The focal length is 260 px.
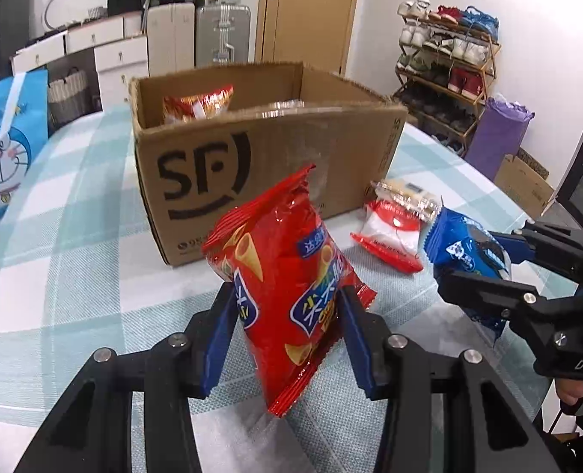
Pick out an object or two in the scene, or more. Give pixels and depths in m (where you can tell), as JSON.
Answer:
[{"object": "table", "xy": [60, 254]}, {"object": "orange snack bag", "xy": [197, 104], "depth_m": 0.225}, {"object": "shoe rack", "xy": [446, 70], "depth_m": 1.367}, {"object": "clear cracker packet", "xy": [407, 198]}, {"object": "red-and-white packet", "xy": [390, 232], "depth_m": 0.219}, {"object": "red chip bag", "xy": [283, 271], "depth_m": 0.099}]

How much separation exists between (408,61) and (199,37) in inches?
59.54

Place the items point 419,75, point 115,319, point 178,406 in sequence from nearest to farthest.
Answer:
point 178,406 < point 115,319 < point 419,75

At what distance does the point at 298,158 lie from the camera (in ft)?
0.615

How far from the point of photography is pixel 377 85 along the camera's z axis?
2.286 metres

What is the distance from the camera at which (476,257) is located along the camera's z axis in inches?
4.17

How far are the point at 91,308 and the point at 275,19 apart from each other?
2.662 m

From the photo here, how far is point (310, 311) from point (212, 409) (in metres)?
0.100

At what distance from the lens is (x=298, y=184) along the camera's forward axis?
0.100 metres

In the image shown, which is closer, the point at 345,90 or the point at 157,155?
the point at 157,155

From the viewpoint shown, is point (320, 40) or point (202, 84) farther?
point (320, 40)

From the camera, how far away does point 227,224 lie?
0.113 meters

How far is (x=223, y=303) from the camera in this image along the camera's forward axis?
0.099 metres

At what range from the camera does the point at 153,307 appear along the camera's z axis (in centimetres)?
17.5

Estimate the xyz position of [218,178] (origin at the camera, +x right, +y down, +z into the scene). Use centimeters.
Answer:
(-4.8, -3.8, 16.4)

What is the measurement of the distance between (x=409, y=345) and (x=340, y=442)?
0.107 m

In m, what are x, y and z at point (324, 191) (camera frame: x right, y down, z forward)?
(0.029, -0.039, 0.230)

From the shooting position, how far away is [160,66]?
130.5 cm
